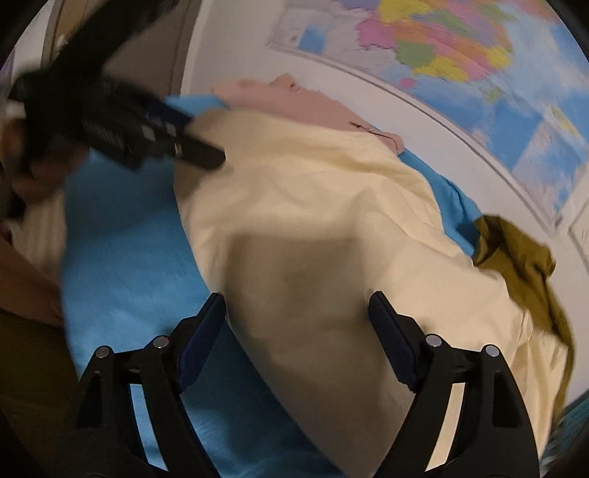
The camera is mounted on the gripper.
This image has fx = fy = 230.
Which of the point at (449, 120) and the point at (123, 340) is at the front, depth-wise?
The point at (123, 340)

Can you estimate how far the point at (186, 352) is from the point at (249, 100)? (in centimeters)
44.0 centimeters

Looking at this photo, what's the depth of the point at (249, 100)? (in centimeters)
37.5 centimeters

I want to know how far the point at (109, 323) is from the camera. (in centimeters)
9.6 centimeters

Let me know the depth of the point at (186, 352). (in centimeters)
6.5 centimeters

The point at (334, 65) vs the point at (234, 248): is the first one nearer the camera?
No

